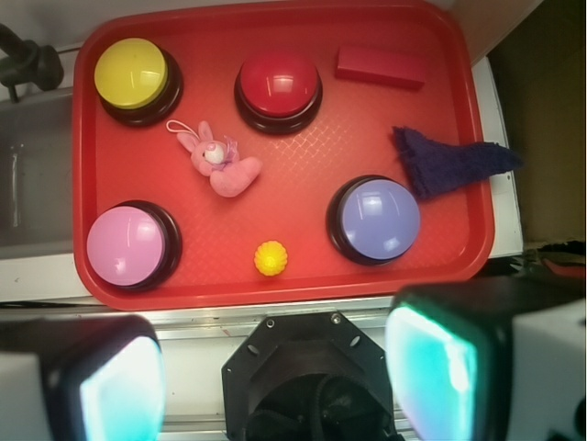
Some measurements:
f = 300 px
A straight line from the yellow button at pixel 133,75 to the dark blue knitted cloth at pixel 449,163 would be 0.33 m long.
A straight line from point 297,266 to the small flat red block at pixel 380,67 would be 0.23 m long.
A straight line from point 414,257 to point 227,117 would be 0.25 m long.
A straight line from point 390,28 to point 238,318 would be 0.36 m long.
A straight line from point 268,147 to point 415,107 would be 0.17 m long.
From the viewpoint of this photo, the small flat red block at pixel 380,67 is 0.31 m away.
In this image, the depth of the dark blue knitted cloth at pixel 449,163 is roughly 0.31 m.
